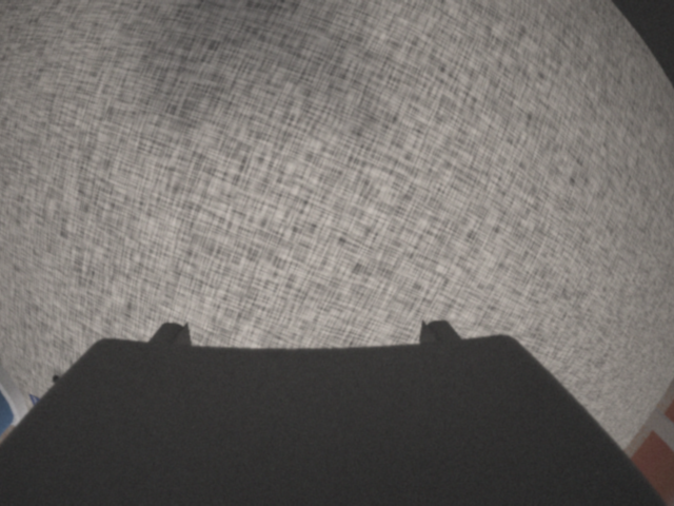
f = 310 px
Give the 3D distance separating the point at x=294, y=45 and the point at x=363, y=97. Give it in cm. -> Best guess: 5 cm.
does the point at x=294, y=45 exceed 10 cm in distance from the camera
Return a boolean. -> True
Say whether the point at x=356, y=73 sits closer to the lens than the point at x=397, y=246 does. Return a boolean. -> True
What's the camera's distance to the point at x=92, y=240 (cm)? -> Depth: 16 cm.
how far away is the point at x=363, y=97 from the camera in this shot
Give it in cm. -> About 16 cm from the camera.
I need to know if the point at x=92, y=189 is closer than 31 cm to the camera. Return a boolean. -> True
